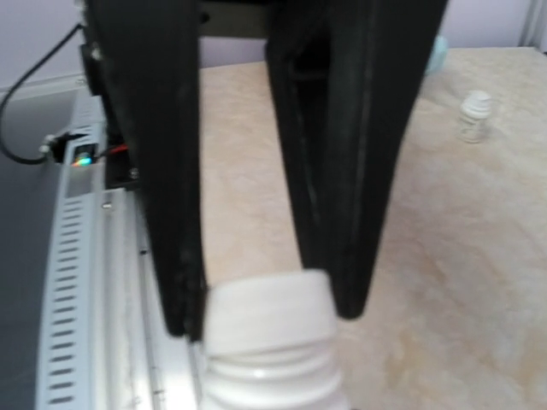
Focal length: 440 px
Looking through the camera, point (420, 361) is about 28.8 cm away.
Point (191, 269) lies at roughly 6.5 cm from the camera.
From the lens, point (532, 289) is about 33.1 cm away.
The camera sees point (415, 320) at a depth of 31.4 cm.
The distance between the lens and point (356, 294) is 7.5 cm.
